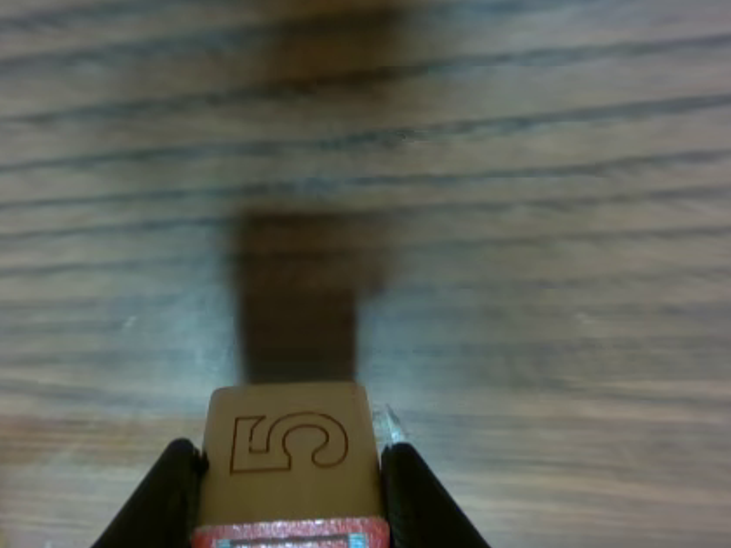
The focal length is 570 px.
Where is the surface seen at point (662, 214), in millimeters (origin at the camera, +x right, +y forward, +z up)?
(54, 109, 11)

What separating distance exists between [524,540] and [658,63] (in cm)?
12.3

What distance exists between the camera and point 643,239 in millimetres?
111

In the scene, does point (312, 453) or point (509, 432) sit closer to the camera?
point (312, 453)

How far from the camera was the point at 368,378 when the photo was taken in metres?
0.125

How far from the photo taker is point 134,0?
0.084m

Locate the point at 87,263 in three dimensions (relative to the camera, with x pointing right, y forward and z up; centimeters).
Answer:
(-5.5, 10.6, 0.2)

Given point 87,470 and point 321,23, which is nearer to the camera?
point 321,23

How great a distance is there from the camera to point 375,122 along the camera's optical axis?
0.315 feet

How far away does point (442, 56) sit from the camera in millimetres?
91

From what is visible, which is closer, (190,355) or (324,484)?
(324,484)

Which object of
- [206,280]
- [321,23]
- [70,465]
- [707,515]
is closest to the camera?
[321,23]

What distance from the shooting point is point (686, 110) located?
0.099m

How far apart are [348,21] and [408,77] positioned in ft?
0.043

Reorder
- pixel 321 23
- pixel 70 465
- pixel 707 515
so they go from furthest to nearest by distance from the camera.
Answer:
pixel 707 515 → pixel 70 465 → pixel 321 23

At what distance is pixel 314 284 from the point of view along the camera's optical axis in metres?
0.112

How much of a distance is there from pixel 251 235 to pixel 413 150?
0.110ft

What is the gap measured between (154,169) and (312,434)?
0.054m

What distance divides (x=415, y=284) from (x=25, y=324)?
0.268 ft

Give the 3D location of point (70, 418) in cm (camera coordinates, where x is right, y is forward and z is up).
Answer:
(-6.9, 12.6, -3.4)

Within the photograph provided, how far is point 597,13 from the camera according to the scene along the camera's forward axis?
0.090 metres

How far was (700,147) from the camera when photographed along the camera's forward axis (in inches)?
4.02

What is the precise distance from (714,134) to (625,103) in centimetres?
1.7
